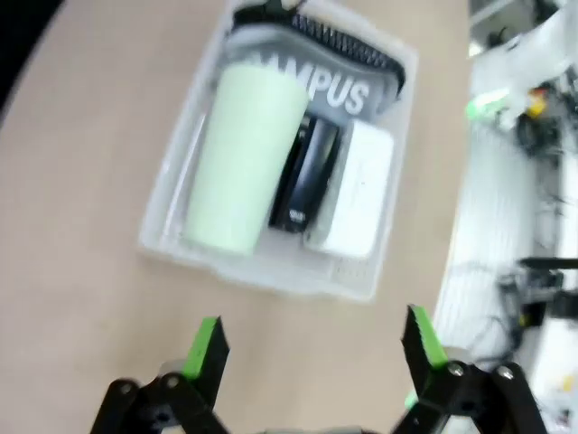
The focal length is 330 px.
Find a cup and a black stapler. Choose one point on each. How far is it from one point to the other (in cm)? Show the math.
Cup: at (245, 154), depth ≈ 26.2 cm
Black stapler: at (307, 173), depth ≈ 31.7 cm
Offset in the image plane ≈ 5.4 cm
Depth offset = 31.7 - 26.2 = 5.5 cm
Straight-line distance = sqrt(offset in the image plane^2 + depth offset^2) = sqrt(5.4^2 + 5.5^2) = 7.7 cm
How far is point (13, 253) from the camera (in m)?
0.250
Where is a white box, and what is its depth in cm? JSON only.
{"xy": [357, 190], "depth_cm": 31.2}
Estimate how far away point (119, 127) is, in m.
0.294
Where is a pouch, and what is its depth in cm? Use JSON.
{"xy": [334, 86], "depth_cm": 32.3}
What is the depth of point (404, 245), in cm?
41.6
